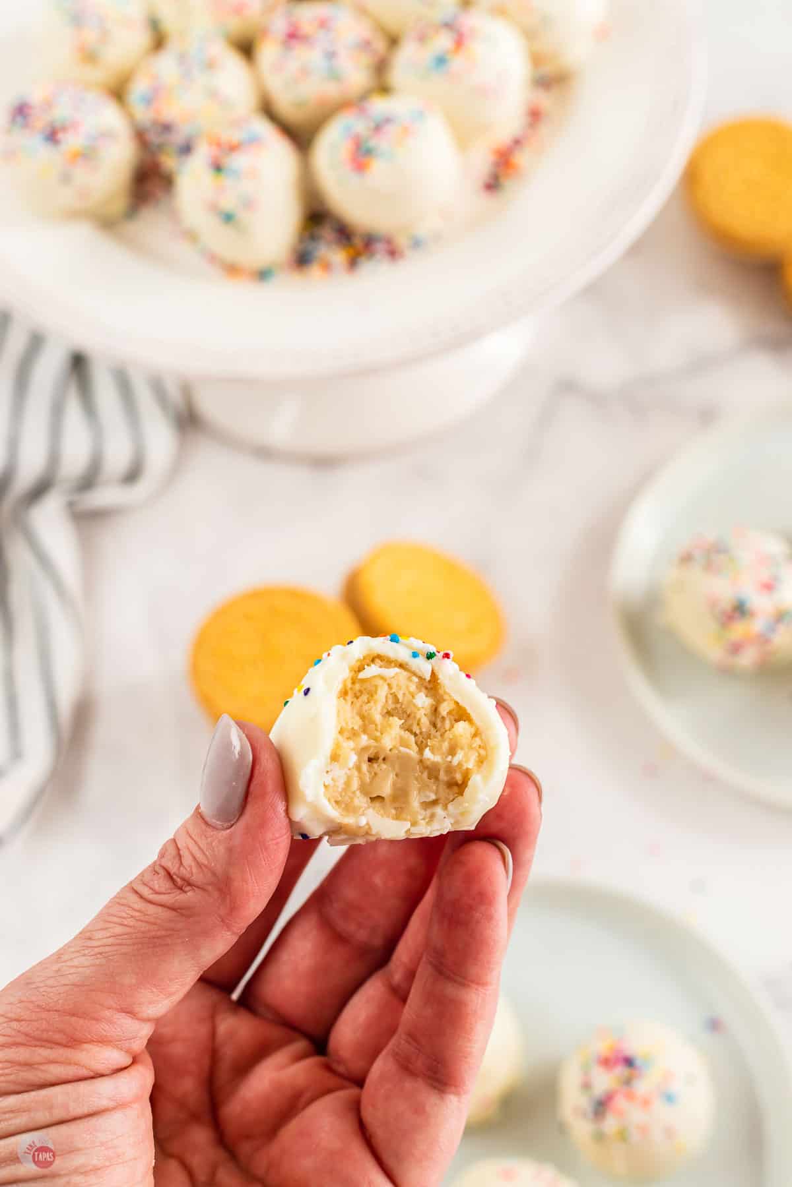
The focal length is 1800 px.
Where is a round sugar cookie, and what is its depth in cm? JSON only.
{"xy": [264, 649], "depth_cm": 48.8}
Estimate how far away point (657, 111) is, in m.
0.48
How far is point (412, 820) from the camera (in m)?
0.34
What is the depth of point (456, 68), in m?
0.48
